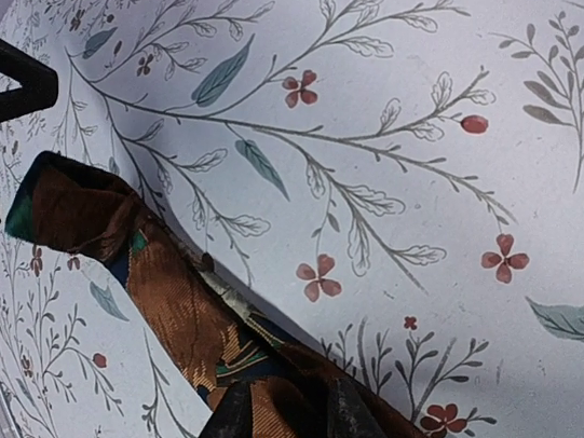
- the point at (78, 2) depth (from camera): 204 millimeters
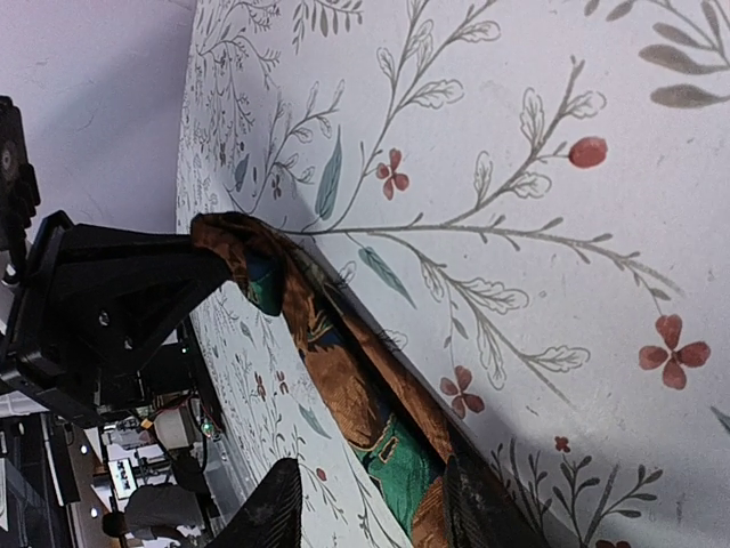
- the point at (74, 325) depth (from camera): 135 millimeters
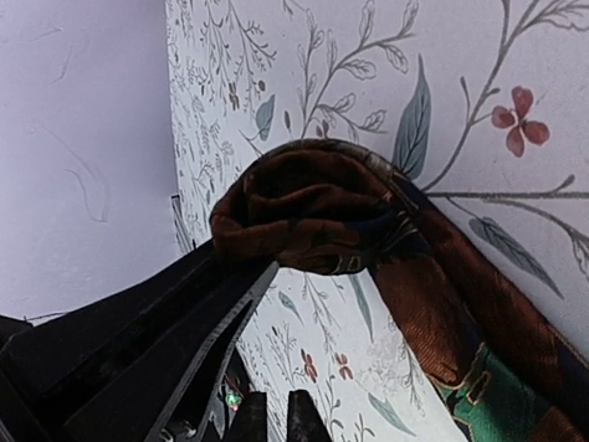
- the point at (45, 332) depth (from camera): 96 millimeters
